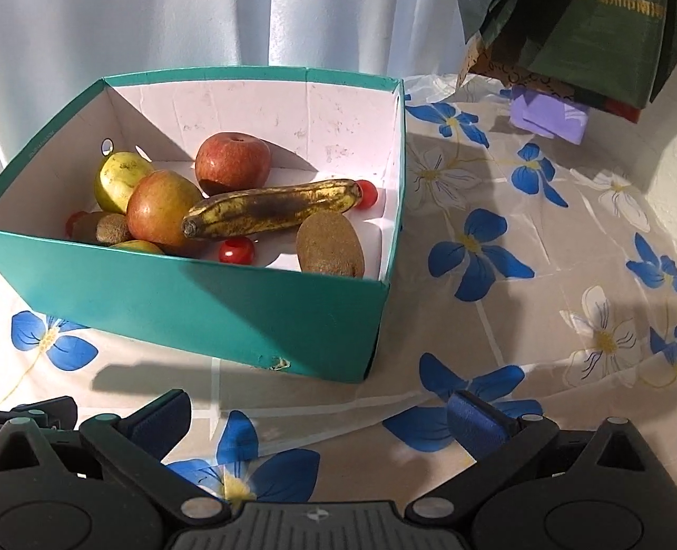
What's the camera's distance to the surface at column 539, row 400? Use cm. 23.7 centimetres
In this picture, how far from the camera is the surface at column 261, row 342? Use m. 0.211 metres
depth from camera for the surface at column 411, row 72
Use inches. 18.7 inches
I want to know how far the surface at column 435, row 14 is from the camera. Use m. 0.403 metres
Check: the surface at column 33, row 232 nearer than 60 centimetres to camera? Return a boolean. true
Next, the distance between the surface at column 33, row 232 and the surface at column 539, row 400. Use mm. 409 millimetres
